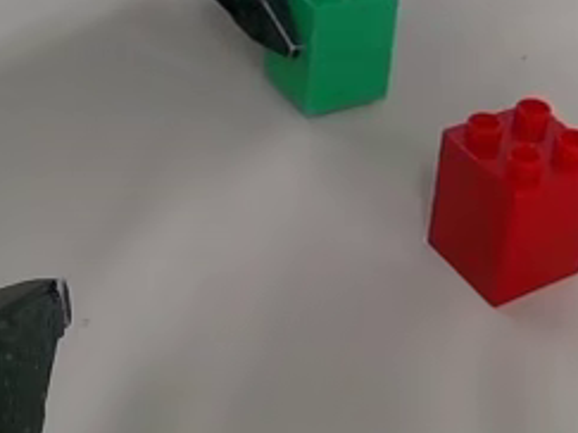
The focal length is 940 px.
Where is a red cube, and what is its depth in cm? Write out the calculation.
Position in the image: (519, 174)
Endpoints: (487, 299), (540, 103)
Size in the image = √((540 − 487)² + (299 − 103)²) = 203 px
Real size ≈ 5.2 cm
Depth = focal length × real size / size in the image = 940 × 5.2 / 203 = 24.1 cm
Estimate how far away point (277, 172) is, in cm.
28.5
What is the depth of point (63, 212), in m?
0.267
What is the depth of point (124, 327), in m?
0.233
